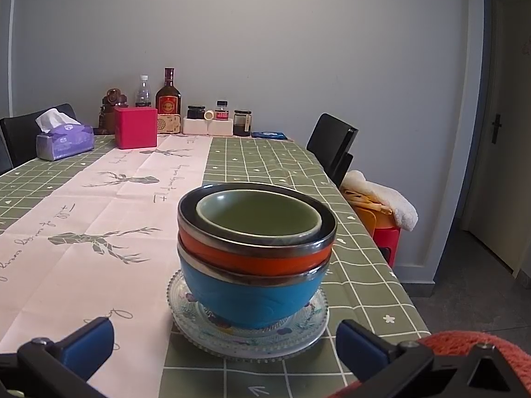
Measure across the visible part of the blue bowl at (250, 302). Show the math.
Physical span ≈ 9.8 cm
Edge pixels: (186, 282), (312, 296)
Span in pixels = sqrt((312 - 186)^2 + (296 - 282)^2) = 127 px
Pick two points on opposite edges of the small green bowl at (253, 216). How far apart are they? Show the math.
Physical span ≈ 9.7 cm
Edge pixels: (196, 209), (321, 224)
Span in pixels = sqrt((321 - 196)^2 + (224 - 209)^2) = 126 px
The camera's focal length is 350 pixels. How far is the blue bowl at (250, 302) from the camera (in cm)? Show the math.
Distance = focal length * physical span / span in pixels = 350 * 9.8 / 127 = 27.0 cm
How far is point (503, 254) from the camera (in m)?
2.001
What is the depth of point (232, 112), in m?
1.316
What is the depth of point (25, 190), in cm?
63.4
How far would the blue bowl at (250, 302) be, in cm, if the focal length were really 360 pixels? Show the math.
Distance = focal length * physical span / span in pixels = 360 * 9.8 / 127 = 27.8 cm
